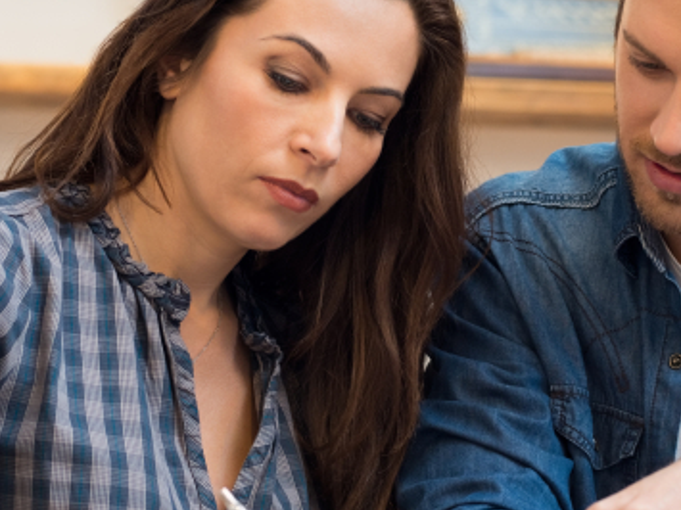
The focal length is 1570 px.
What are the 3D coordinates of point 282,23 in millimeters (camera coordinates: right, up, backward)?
(-52, 210, -1436)

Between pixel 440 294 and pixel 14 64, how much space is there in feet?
4.23

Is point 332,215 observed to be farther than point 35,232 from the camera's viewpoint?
Yes

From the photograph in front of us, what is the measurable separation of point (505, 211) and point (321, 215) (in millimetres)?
200

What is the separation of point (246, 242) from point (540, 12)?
1.49 metres

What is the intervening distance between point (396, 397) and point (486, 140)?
157 centimetres

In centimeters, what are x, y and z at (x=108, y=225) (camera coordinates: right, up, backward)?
(-21, 3, -142)

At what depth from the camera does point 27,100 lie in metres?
2.73

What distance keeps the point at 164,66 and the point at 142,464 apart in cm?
41

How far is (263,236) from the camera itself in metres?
1.44

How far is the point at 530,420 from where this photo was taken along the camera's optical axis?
1.44 metres

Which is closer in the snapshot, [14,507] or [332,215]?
[14,507]

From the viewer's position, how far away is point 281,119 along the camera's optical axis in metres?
1.42

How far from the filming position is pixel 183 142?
1477 mm

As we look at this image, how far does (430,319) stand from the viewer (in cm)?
154

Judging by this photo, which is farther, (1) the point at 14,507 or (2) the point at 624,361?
(2) the point at 624,361

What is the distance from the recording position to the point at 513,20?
2.79m

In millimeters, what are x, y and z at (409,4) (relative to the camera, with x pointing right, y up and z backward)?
(66, 240, -1502)

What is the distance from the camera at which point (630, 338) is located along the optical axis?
153cm

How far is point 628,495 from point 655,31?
549 mm

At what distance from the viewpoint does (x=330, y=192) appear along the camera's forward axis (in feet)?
4.77
